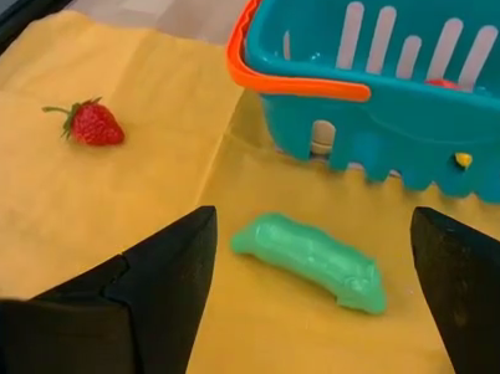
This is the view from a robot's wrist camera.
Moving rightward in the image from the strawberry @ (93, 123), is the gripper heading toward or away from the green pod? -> toward
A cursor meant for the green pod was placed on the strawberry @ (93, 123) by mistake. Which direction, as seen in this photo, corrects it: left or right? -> right
